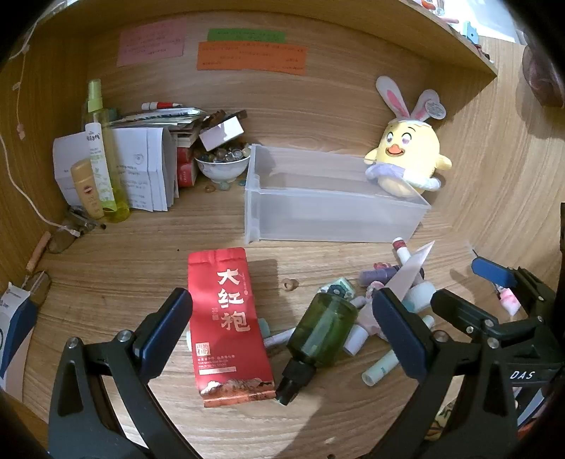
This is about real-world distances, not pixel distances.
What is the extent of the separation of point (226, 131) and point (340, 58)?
29.0 centimetres

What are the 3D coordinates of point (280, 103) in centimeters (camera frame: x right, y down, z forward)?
(-0.4, -25.3, 38.7)

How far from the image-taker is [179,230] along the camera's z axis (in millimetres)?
277

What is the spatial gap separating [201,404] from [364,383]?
137 millimetres

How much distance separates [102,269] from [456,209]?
0.632 m

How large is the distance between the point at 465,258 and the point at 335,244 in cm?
26.6

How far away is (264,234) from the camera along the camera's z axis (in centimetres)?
27.1

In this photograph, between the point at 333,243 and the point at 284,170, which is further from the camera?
the point at 284,170

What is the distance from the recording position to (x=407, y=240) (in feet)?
1.001

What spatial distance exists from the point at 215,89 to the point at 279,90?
0.127 meters

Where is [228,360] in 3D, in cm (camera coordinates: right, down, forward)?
(-3.8, 9.3, 12.9)

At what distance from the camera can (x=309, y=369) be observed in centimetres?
13.2

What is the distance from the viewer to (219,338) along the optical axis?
14.1 centimetres

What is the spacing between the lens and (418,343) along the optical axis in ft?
0.193

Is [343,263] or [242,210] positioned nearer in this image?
[343,263]

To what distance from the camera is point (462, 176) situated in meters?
0.330

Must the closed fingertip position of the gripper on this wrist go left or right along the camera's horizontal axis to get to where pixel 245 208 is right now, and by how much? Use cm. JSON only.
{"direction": "left", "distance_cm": 4.0}

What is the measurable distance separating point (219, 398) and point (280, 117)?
18.01 inches

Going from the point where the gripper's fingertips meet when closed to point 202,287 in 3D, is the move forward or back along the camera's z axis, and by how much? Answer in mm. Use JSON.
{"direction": "forward", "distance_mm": 38}

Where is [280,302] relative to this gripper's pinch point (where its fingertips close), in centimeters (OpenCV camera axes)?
(-0.2, 4.0, 7.8)

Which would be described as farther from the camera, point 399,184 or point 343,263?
point 399,184

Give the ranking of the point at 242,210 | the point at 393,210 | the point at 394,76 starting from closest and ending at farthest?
the point at 393,210
the point at 242,210
the point at 394,76

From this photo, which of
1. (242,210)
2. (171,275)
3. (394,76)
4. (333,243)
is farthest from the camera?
(394,76)

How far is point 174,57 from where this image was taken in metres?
0.277

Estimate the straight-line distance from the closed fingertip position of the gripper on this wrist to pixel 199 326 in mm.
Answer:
76

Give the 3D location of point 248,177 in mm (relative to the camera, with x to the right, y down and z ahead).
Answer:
(-39, -58, 244)

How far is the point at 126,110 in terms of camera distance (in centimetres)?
31.1
